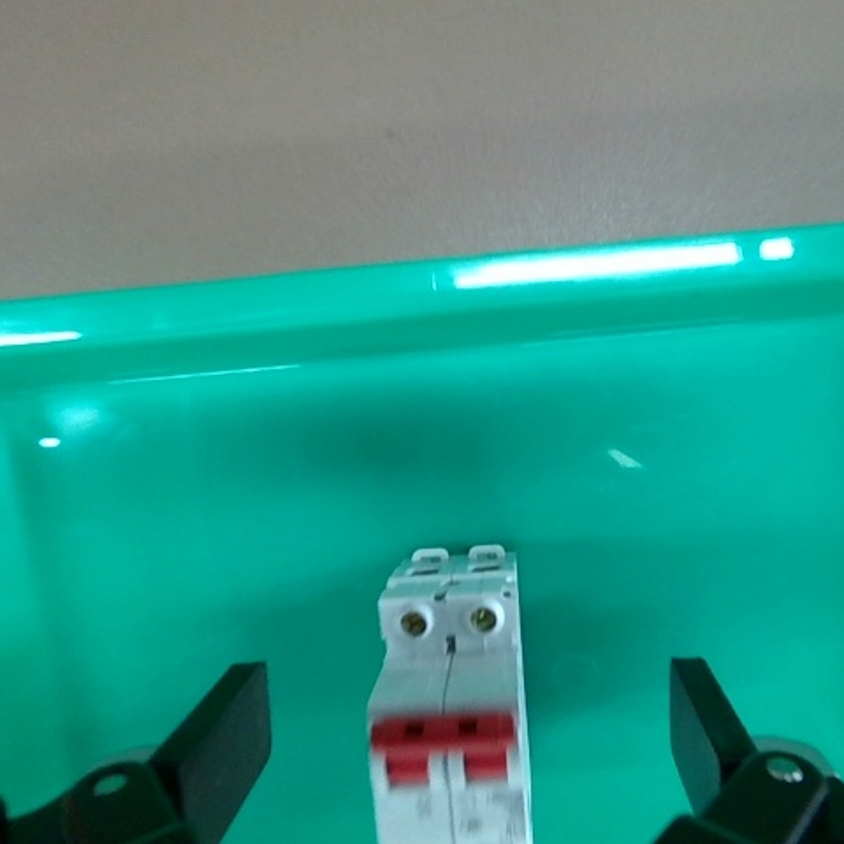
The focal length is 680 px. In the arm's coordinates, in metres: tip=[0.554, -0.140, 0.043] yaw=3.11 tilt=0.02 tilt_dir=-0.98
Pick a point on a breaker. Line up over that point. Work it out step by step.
Breaker: at (449, 702)
Spot straight below the gripper: (469, 672)
Error right in the image: about -0.005 m
Error up in the image: about -0.003 m
Image right, in the arm's axes = (cos(yaw), sin(yaw)) = (cos(3.11), sin(3.11)) = (-1.000, 0.032)
Image up, in the arm's axes = (-sin(yaw), cos(yaw)) = (-0.032, -1.000)
Move = error right * image right + error up * image up = -0.005 * (-1.000, 0.032) + (-0.003) * (-0.032, -1.000) = (0.005, 0.003) m
Target = tip + move = (0.554, -0.140) + (0.005, 0.003) = (0.559, -0.137) m
Length of the move = sqrt(0.005^2 + 0.003^2) = 0.006 m
Lined up to begin with (within 0.02 m)? 0.006 < 0.02, so yes
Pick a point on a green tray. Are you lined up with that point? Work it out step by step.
Green tray: at (739, 438)
Spot straight below the gripper: (469, 672)
Error right in the image: about 0.080 m
Error up in the image: about 0.050 m
Image right, in the arm's axes = (cos(yaw), sin(yaw)) = (cos(3.11), sin(3.11)) = (-1.000, 0.032)
Image up, in the arm's axes = (-sin(yaw), cos(yaw)) = (-0.032, -1.000)
Move = error right * image right + error up * image up = 0.080 * (-1.000, 0.032) + 0.050 * (-0.032, -1.000) = (-0.082, -0.047) m
Target = tip + move = (0.554, -0.140) + (-0.082, -0.047) = (0.472, -0.187) m
Length of the move = sqrt((-0.082)^2 + (-0.047)^2) = 0.095 m
Lined up (within 0.02 m)? 0.095 >= 0.02, so no
